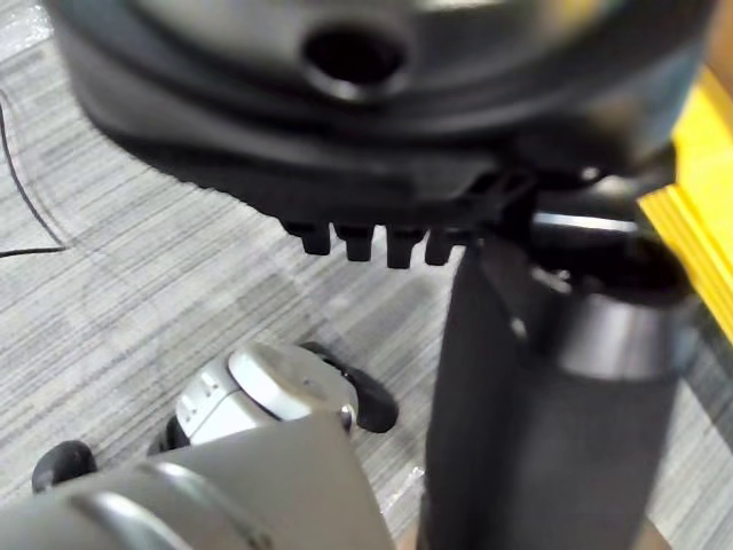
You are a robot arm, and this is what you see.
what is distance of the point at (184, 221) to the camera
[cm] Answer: 55.6 cm.
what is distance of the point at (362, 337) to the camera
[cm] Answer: 59.5 cm.
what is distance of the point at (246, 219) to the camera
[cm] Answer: 56.9 cm.
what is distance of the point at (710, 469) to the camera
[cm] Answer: 71.4 cm.
